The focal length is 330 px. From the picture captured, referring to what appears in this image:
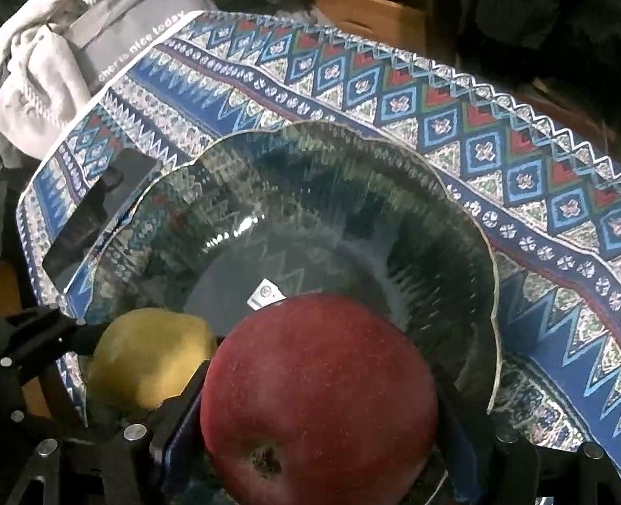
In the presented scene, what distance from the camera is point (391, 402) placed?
0.072 metres

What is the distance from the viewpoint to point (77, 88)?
33.7 cm

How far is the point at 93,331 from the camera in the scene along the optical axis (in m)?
0.162

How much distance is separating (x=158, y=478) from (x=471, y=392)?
11.1 cm

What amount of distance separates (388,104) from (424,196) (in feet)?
0.356

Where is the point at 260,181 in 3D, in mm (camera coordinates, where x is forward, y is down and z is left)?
(236, -53, 37)

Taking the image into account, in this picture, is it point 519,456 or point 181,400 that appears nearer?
point 519,456

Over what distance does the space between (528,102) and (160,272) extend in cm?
67.0

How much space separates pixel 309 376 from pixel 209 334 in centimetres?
11.2

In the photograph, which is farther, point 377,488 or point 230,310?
point 230,310

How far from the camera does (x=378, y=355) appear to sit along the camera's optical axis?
7.8cm

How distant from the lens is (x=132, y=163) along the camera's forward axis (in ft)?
0.960

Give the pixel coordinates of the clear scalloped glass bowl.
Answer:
(440,270)

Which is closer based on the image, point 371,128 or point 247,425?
point 247,425

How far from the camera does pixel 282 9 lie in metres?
0.618

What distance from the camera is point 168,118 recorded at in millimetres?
305

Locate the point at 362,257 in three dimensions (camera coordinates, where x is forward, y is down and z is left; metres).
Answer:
(0.191, 0.002, -0.030)

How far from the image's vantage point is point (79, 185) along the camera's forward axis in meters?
0.313
